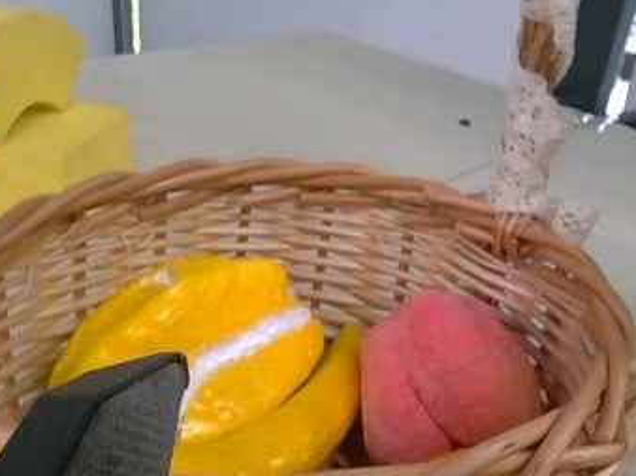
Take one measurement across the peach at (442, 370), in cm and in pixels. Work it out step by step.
Actual size ≈ 5.5 cm
Edges: (361, 395), (522, 346)
Apparent size = √((522 − 361)² + (395 − 346)²) = 168 px
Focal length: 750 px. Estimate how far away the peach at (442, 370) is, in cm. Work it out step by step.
Distance from the camera = focal length × actual size ÷ apparent size = 750 × 5.5 ÷ 168 = 24.6 cm
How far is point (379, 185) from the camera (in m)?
0.279
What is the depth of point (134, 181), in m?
0.262
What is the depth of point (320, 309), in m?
0.308
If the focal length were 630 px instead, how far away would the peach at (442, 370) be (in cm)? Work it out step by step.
Distance from the camera = focal length × actual size ÷ apparent size = 630 × 5.5 ÷ 168 = 20.6 cm
